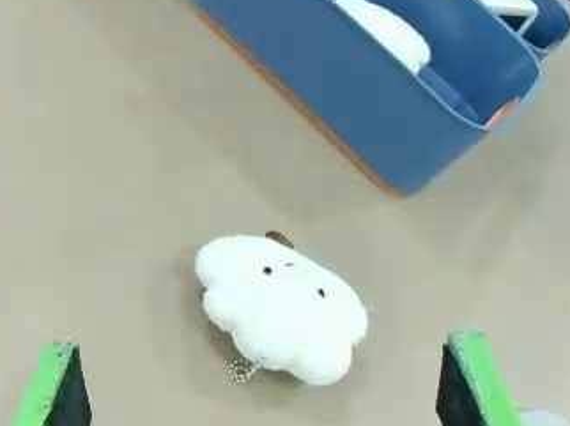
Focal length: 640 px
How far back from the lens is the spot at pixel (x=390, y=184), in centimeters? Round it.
49 cm.
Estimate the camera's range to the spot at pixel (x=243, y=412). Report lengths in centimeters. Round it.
34 cm.
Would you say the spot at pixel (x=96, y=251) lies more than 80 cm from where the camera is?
No.
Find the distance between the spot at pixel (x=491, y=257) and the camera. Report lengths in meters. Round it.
0.51 m.
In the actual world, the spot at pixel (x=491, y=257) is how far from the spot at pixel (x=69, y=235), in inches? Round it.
13 in.
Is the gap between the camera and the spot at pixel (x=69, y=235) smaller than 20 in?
Yes.
